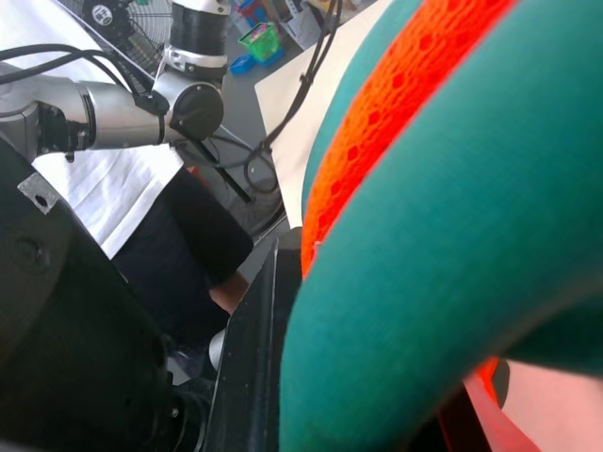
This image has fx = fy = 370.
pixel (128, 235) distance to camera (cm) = 68.8
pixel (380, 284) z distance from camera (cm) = 5.2
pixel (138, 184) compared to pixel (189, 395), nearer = pixel (189, 395)
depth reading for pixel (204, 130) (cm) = 42.8
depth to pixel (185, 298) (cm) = 75.4
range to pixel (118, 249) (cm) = 67.8
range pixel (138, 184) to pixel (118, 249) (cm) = 13.1
